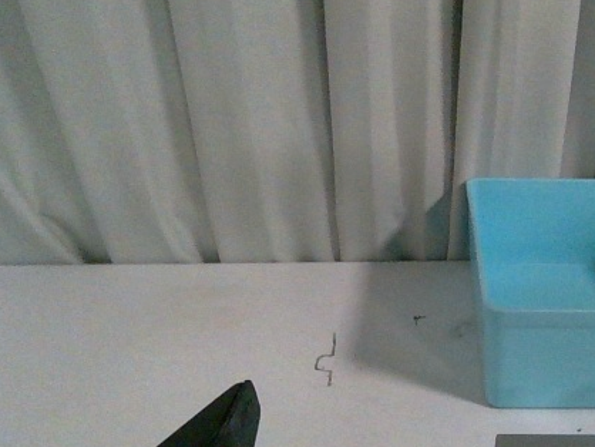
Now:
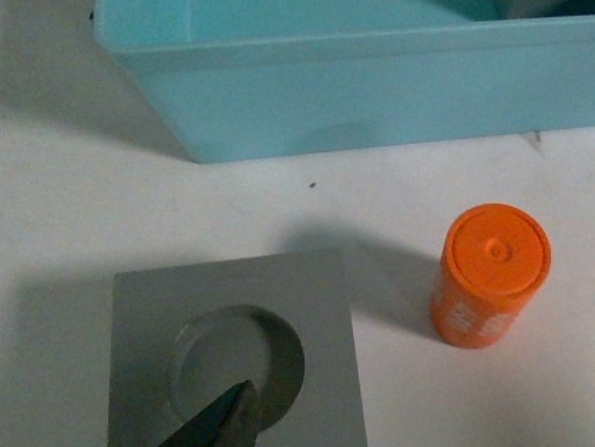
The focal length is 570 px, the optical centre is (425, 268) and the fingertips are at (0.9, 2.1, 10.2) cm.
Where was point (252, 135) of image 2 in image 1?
[545, 384]
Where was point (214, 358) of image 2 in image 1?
out of view
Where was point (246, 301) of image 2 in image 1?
out of view
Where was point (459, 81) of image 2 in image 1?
out of view
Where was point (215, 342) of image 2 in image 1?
out of view
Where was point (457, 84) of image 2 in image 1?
out of view
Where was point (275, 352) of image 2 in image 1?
out of view
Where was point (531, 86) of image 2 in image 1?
out of view
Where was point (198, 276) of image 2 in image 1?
[553, 440]
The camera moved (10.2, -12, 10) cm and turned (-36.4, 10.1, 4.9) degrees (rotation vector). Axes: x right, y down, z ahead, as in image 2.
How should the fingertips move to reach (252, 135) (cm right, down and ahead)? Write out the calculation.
Match in image 1: (545, 384)
Lens distortion: small
Without the rotation = (545, 384) rotated by (36.4, -10.1, -4.9) degrees = (438, -3)
Disparity in x = 438 − 252 = 186 px
Pixels from centre = 438 − 425 = 13 px
Depth = (focal length × move right − pixels from centre × move ahead) / disparity = (570 × 10.2 − 13 × 10) / 186 = (5814 − 130) / 186 = 5684 / 186 = 30.6 cm
Right of the camera = (x − centre x) × depth / focal length = (252 − 425) × 30.6 / 570 = -9.3 cm
Down from the camera = (y − centre y) × depth / focal length = (135 − 268) × 30.6 / 570 = -7.1 cm
From the fingertips = (right, down, depth) − fingertips = (-9.3, -7.1, 30.6) − (0.9, 2.1, 10.2) = (-10.2, -9.2, 20.4) cm
Between the fingers? no
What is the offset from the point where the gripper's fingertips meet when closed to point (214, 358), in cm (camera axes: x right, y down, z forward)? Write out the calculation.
Match in image 1: out of view, so can't triangulate
Depth ≈ 21.9 cm
Right of the camera = (x − centre x) × depth / focal length = (214 − 425) × 21.9 / 570 = -8.1 cm
Down from the camera = (y − centre y) × depth / focal length = (358 − 268) × 21.9 / 570 = 3.5 cm
From the fingertips = (right, down, depth) − fingertips = (-8.1, 3.5, 21.9) − (0.9, 2.1, 10.2) = (-9.0, 1.4, 11.7) cm
Between the fingers? no
